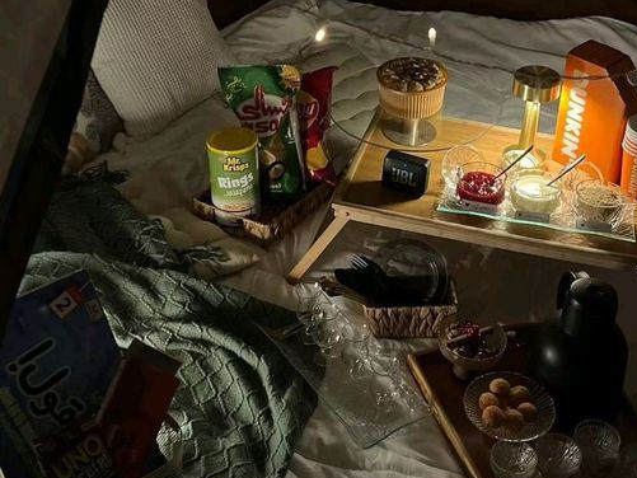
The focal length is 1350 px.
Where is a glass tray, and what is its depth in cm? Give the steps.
Pixel: (543, 221)
Edge pixels: (439, 204), (635, 229)
Apparent size = √((635 − 439)² + (229 − 204)²) = 198 px
True size ≈ 33.4 cm
Depth = focal length × true size ÷ apparent size = 1350 × 33.4 ÷ 198 = 227.7 cm
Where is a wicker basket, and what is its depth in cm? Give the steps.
Pixel: (267, 215)
Edge pixels: (195, 214), (324, 201)
Apparent size = √((324 − 195)² + (214 − 201)²) = 130 px
True size ≈ 24.1 cm
Depth = focal length × true size ÷ apparent size = 1350 × 24.1 ÷ 130 = 250.3 cm
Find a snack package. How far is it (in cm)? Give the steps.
Pixel: (268, 122)
Edge pixels: (252, 65), (291, 197)
Apparent size = √((291 − 252)² + (197 − 65)²) = 138 px
True size ≈ 25.5 cm
Depth = focal length × true size ÷ apparent size = 1350 × 25.5 ÷ 138 = 249.5 cm
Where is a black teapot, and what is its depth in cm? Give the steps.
Pixel: (581, 351)
Edge pixels: (570, 430), (582, 272)
Apparent size = √((582 − 570)² + (430 − 272)²) = 158 px
True size ≈ 24.4 cm
Depth = focal length × true size ÷ apparent size = 1350 × 24.4 ÷ 158 = 208.5 cm
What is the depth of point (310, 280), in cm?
244.4
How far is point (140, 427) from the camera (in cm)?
192.0
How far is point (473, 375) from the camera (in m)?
2.19
